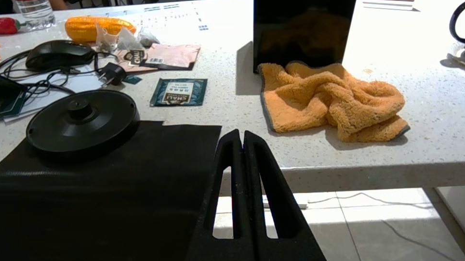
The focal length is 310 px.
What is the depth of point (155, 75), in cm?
49.8
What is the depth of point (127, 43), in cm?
56.3
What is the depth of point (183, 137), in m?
0.367
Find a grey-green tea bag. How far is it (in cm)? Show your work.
Pixel: (179, 92)
Edge pixels: (154, 92), (205, 92)
Span in the image = 205 − 154 = 51 px
Real span ≈ 7.2 cm
Depth = focal length × real span / span in the image = 310 × 7.2 / 51 = 43.8 cm
